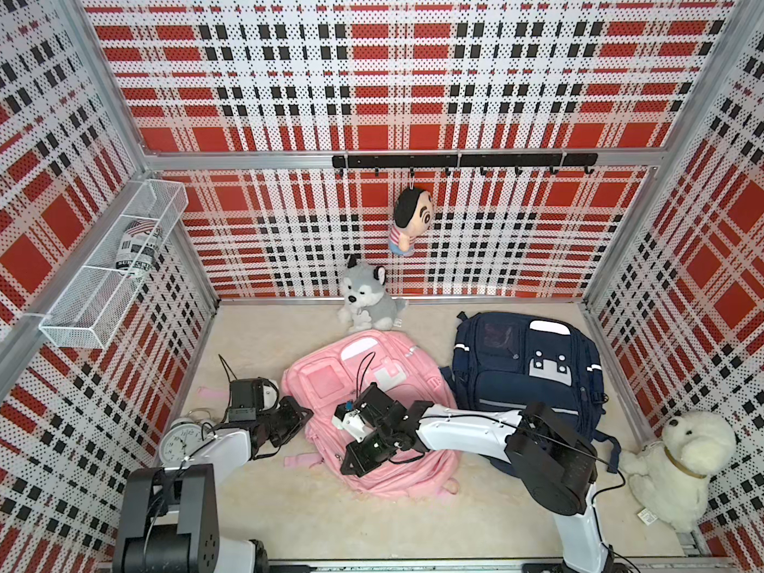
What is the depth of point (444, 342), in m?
1.139
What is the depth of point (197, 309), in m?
1.214
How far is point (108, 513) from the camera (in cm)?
81.0
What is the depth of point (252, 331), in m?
1.165
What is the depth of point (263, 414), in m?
0.794
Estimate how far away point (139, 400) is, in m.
0.918
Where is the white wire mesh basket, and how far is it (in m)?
(87, 312), 0.700 m
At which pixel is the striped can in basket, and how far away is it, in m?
(137, 249), 0.750 m
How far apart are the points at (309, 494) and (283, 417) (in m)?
0.186
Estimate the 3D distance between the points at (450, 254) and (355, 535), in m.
0.788
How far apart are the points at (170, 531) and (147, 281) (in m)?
0.718
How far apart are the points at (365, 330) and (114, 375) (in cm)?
58.3
